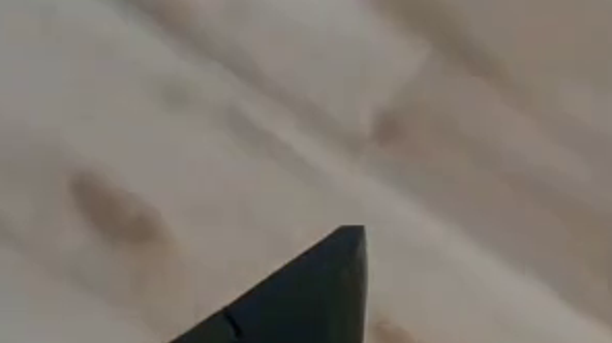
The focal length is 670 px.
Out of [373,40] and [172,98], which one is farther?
[172,98]

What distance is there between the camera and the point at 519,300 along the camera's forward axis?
0.732 ft

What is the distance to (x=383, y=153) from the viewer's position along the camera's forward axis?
0.718 ft

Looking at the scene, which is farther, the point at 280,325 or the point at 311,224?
the point at 311,224

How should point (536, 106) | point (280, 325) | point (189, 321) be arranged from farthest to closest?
1. point (189, 321)
2. point (536, 106)
3. point (280, 325)

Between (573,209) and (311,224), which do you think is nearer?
(573,209)

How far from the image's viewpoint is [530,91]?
0.658ft

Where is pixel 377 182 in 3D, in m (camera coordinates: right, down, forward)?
(0.024, 0.004, 0.222)

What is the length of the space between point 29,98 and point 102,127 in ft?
0.09

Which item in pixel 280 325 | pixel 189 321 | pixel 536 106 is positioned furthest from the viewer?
pixel 189 321

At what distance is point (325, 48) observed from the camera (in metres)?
0.21

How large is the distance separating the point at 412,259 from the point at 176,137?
8.9 centimetres

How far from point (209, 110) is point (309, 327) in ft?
0.53

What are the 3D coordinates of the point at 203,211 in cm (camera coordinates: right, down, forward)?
(-3.3, 1.3, 24.1)

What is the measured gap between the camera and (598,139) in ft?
0.66

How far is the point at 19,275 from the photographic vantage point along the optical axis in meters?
0.27

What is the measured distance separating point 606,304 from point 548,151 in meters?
0.06

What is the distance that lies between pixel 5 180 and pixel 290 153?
0.10 metres

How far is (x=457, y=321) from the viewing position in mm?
231

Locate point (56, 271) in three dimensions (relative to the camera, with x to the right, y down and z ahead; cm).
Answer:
(-8.6, 3.5, 26.2)

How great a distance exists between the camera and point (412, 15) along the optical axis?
202 mm

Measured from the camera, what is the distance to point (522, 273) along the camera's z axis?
8.67 inches
